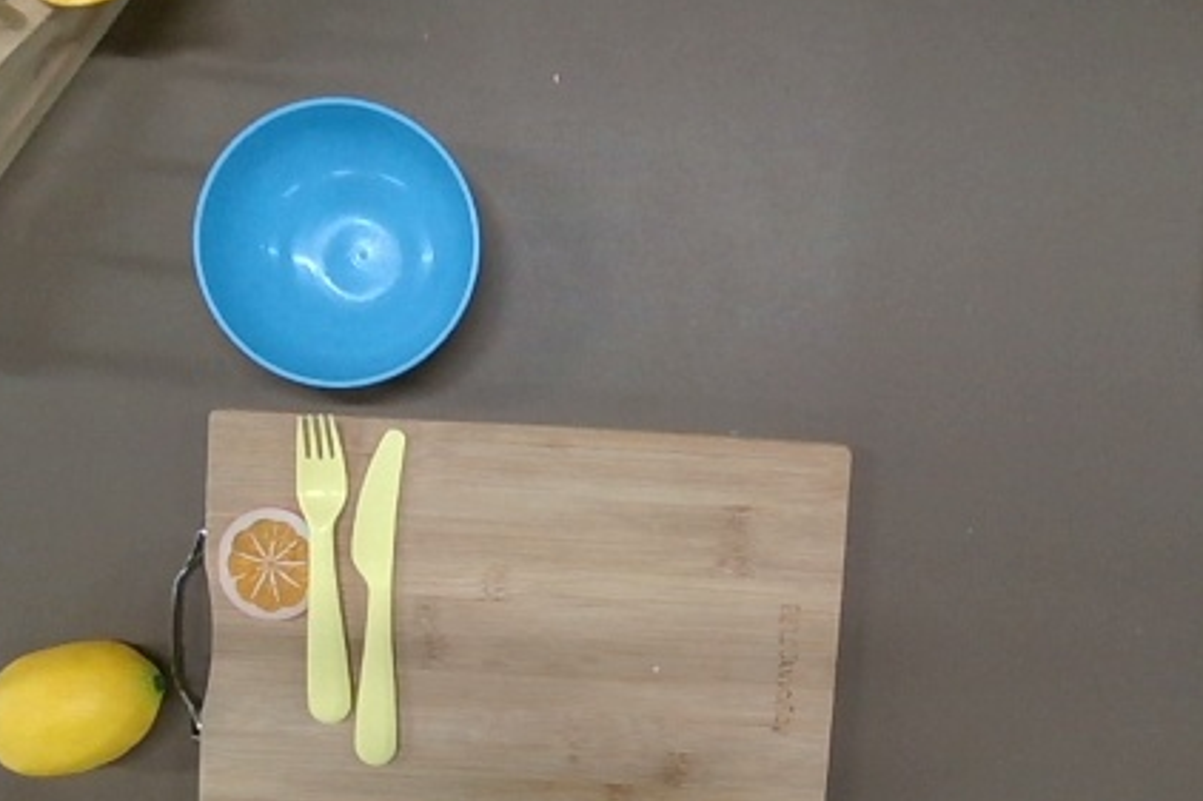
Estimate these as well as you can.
<question>depth from camera for the wooden cutting board</question>
<answer>0.571 m.</answer>
<question>need width of the orange located at [263, 560]</question>
<answer>0.046 m.</answer>
<question>Estimate the camera's range to the orange located at [263, 560].</question>
<answer>0.564 m.</answer>
